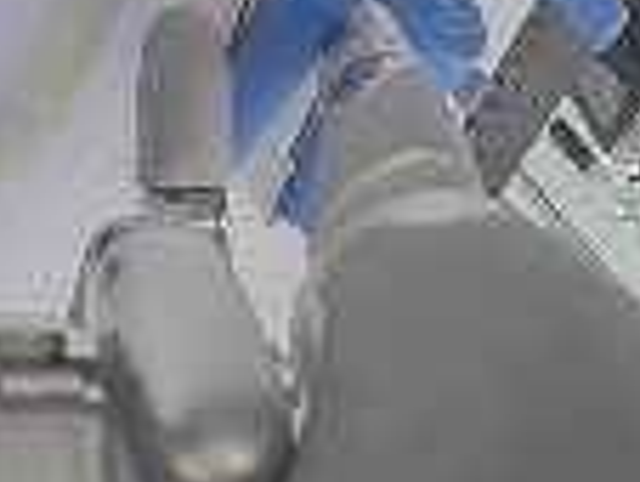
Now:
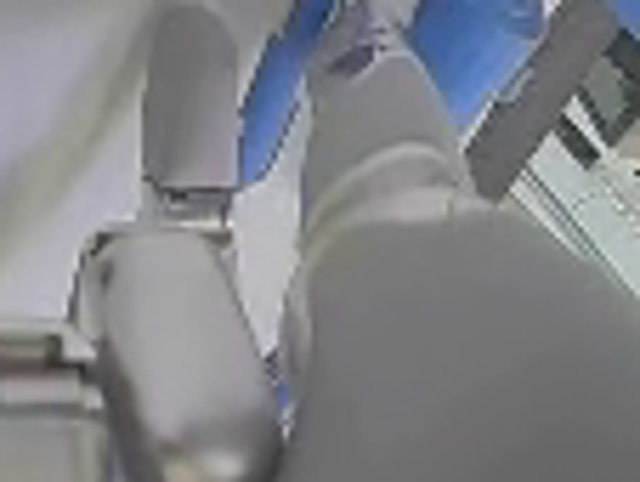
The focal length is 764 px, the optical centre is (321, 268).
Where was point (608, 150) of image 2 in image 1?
[604, 153]
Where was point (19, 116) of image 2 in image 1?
[2, 125]
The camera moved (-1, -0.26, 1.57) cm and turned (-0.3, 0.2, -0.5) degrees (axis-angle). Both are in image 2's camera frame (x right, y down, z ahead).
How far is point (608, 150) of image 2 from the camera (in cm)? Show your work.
Same point in image 1: (604, 153)
Lens distortion: too large to triangulate
Depth by eye: about 205.4 cm
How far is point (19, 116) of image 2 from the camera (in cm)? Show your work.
Same point in image 1: (2, 125)
Lens distortion: too large to triangulate
Depth by eye: about 10.6 cm
